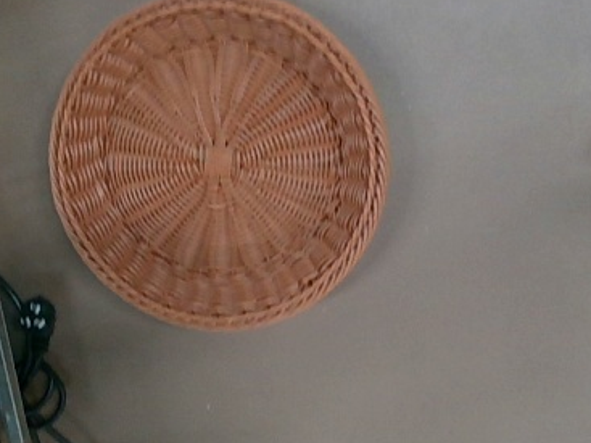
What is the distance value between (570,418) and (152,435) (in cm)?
42.5

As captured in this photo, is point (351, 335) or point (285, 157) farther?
point (351, 335)

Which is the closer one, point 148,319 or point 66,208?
point 66,208

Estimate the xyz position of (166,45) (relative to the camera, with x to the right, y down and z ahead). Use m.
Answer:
(-0.112, -0.153, 0.535)

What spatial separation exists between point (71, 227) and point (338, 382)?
0.301 m

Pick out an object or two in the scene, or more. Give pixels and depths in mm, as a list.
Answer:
- round brown basket (219, 158): 565 mm

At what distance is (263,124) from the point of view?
1.837ft

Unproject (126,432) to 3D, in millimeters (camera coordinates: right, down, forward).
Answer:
(-178, 222, 643)

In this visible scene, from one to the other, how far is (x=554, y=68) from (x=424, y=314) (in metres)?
0.253

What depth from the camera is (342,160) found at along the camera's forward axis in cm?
56.3

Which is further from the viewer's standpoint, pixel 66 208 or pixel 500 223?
pixel 500 223

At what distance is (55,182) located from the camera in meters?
0.534

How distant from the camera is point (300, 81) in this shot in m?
0.551

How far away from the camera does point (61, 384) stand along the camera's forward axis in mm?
621

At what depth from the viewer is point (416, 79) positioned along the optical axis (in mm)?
568

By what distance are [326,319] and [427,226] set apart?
0.435 ft

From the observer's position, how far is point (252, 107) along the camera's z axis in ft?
1.824

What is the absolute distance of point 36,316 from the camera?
0.588 m
